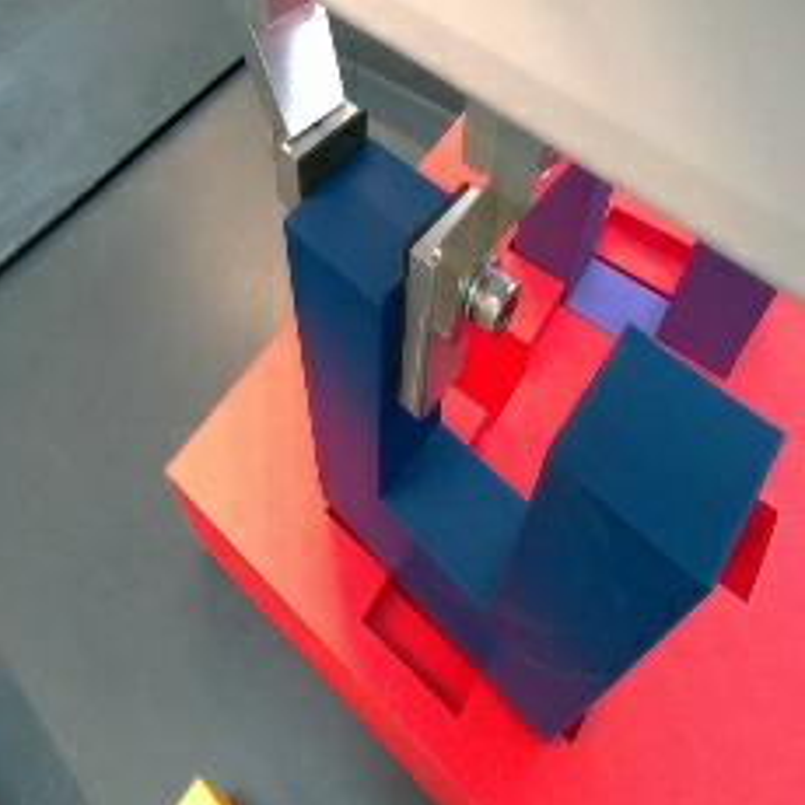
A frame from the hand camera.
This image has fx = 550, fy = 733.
What depth direction, closer to the camera or farther from it, takes the blue block at (649, 488) to the red board at (687, 771)? farther
If someone slid the blue block at (649, 488) over to the red board at (687, 771), would it travel up or down in the frame? down
left or right: which way should the red board at (687, 771) move to be centred horizontally in the shot? left
